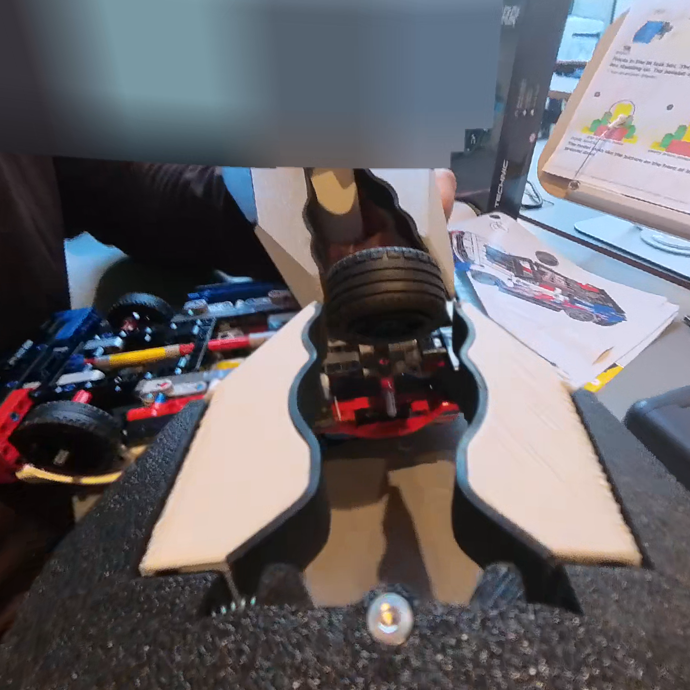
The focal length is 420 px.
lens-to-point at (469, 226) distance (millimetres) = 483
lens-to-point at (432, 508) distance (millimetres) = 232
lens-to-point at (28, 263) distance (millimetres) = 285
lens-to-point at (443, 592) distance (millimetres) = 197
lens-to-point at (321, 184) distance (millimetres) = 224
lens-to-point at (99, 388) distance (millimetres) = 244
